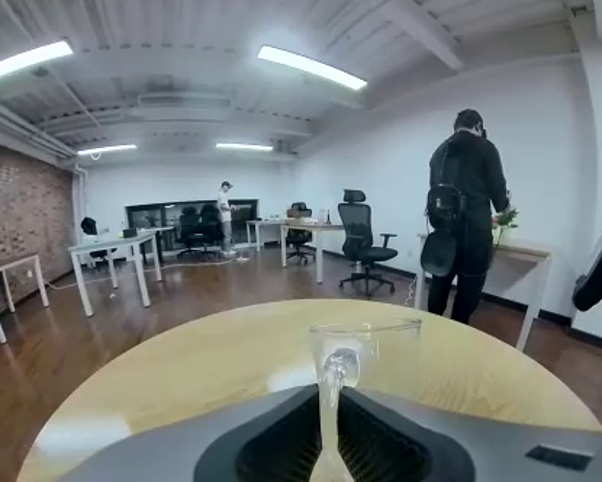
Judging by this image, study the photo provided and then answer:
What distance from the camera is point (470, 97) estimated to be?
183.8 cm

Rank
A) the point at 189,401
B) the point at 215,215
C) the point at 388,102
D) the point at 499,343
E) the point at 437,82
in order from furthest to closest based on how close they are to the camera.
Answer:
the point at 215,215
the point at 388,102
the point at 437,82
the point at 499,343
the point at 189,401

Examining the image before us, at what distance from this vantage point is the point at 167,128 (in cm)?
433.4

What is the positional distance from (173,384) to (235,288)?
2652 mm

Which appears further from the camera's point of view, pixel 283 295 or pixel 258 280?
pixel 258 280

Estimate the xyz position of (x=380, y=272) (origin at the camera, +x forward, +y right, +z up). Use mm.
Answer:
(3293, 1261, -482)

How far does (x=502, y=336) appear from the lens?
1213mm

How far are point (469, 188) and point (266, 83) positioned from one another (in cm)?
342.6

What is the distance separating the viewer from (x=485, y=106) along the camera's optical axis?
1716mm

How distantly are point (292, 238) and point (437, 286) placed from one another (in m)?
3.117

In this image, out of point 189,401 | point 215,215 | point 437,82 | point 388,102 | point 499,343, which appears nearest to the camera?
point 189,401

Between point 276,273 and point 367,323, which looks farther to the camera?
point 276,273

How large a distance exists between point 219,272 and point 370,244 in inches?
95.76

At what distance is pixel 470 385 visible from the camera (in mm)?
166

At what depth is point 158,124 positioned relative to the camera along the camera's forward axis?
3.976 meters

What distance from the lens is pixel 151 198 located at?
5.013 meters

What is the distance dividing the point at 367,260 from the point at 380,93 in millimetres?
2643

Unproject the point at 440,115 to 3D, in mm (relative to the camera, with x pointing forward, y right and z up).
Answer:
(2224, 1636, 1605)

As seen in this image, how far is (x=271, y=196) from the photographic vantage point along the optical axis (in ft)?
20.247

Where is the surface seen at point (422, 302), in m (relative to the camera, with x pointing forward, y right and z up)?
(2.005, 1.268, -0.629)

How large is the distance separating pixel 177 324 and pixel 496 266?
127.02 inches

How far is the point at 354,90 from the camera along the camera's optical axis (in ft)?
10.473

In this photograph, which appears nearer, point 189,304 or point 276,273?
point 189,304
